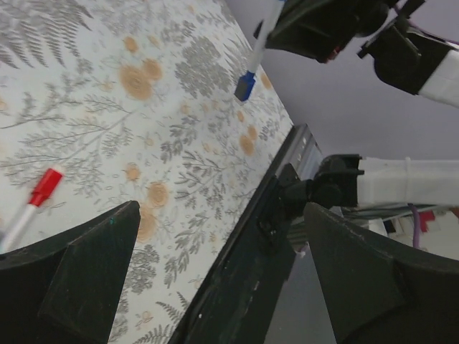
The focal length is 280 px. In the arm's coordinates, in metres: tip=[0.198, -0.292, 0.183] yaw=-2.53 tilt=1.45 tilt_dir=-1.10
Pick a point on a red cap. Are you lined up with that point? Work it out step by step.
Red cap: at (44, 190)
Spot straight below the gripper: (83, 254)
Offset right in the picture ~ -0.049 m
Offset up in the picture ~ 0.040 m
Picture right, in the arm's axes = (cos(yaw), sin(yaw)) = (cos(-2.53), sin(-2.53)) = (-0.819, -0.574)
Picture up, in the arm's axes = (-sin(yaw), cos(yaw)) = (0.574, -0.819)
Move = offset right * picture right + offset up * picture up = -0.049 * (-0.819, -0.574) + 0.040 * (0.574, -0.819) = (0.063, -0.005) m
Target = tip + move = (0.198, -0.292) + (0.063, -0.005) = (0.261, -0.297) m
Distance to move = sqrt(0.063**2 + (-0.005)**2) = 0.063 m
Lined up (within 0.02 m)? 0.063 >= 0.02, so no
